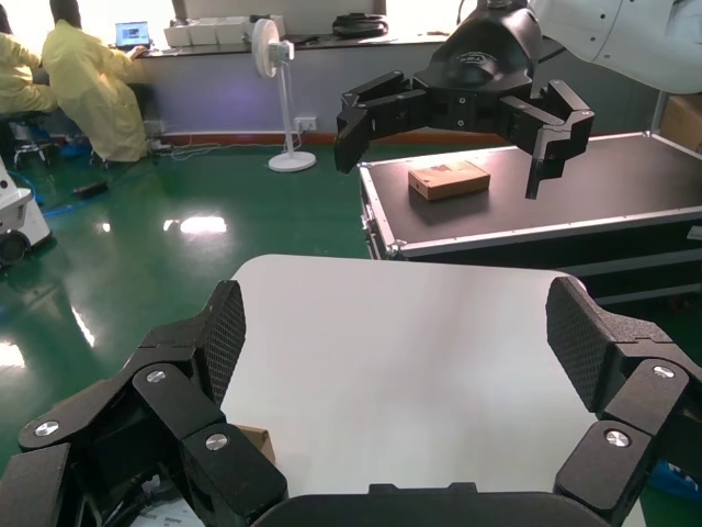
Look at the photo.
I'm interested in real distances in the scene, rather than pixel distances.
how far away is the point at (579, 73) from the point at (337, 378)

about 2.9 m

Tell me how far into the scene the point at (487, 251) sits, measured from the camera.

about 1.4 m

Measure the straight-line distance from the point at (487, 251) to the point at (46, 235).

about 2.3 m

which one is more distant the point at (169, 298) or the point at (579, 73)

the point at (579, 73)

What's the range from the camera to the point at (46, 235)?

about 2.5 m

